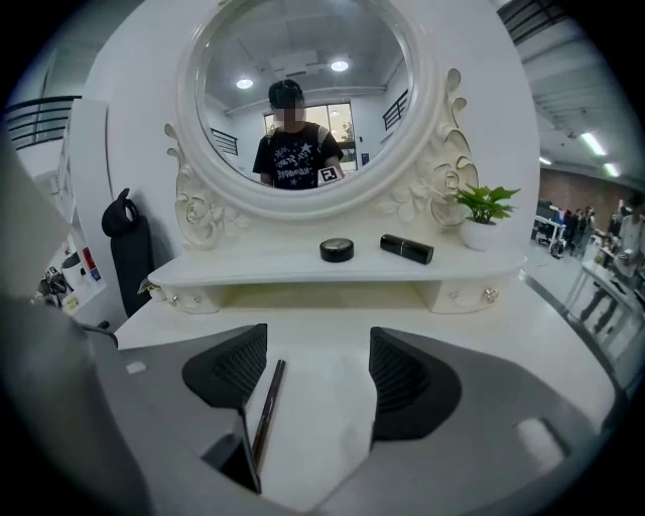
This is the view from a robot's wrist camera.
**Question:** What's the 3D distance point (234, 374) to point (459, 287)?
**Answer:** That's roughly 263 mm.

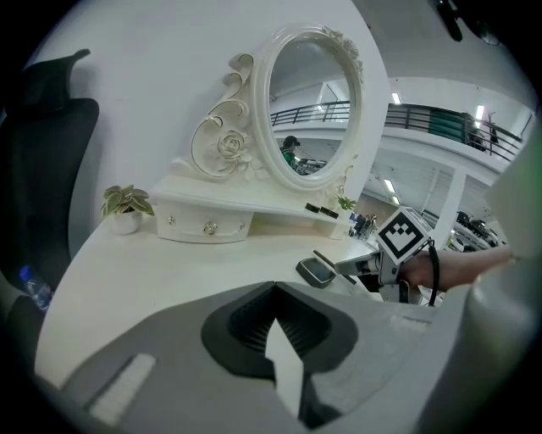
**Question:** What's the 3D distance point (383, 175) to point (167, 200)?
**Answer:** That's roughly 4946 mm.

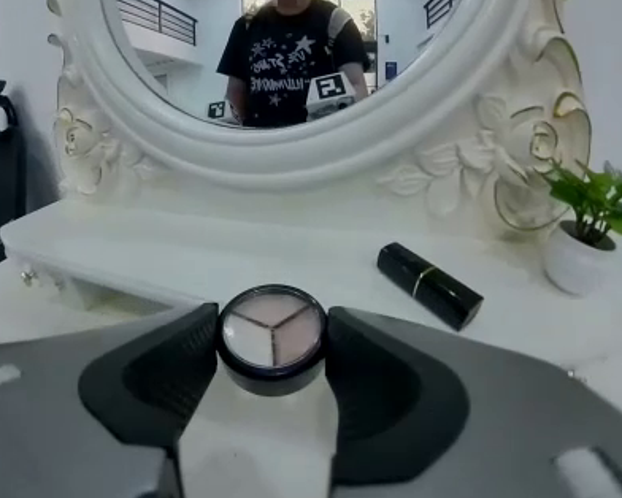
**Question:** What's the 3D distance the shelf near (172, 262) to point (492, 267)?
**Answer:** That's roughly 269 mm.

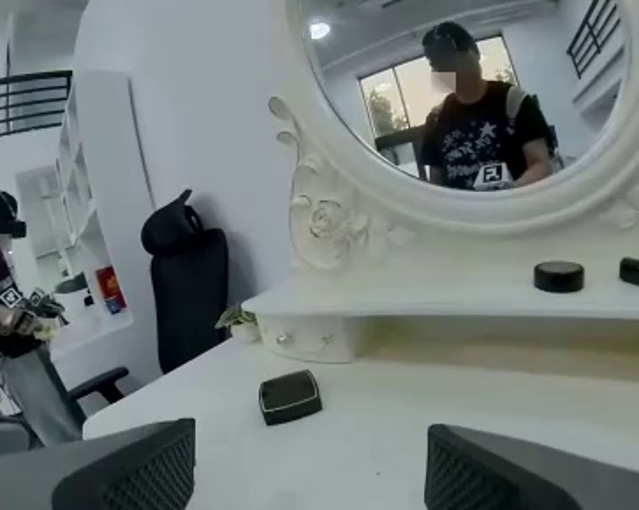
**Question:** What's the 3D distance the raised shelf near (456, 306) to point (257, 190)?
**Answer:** That's roughly 538 mm.

